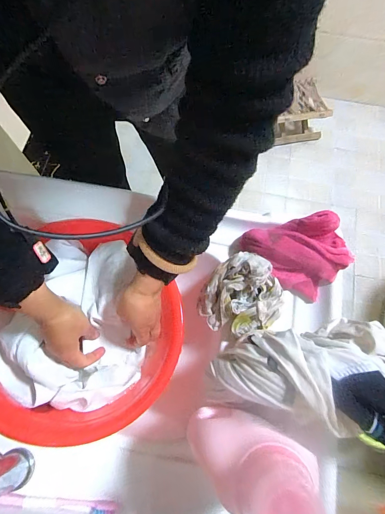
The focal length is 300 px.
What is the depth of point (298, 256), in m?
0.41
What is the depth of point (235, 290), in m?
0.40
